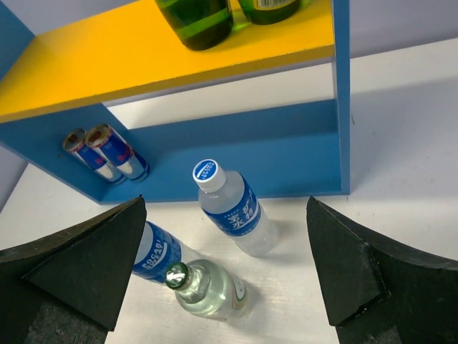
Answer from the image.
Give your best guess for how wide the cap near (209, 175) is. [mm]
Probably around 35 mm.

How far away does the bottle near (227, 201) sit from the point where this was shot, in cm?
Depth: 30.8 cm.

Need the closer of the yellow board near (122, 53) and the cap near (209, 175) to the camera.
The cap, by the look of it.

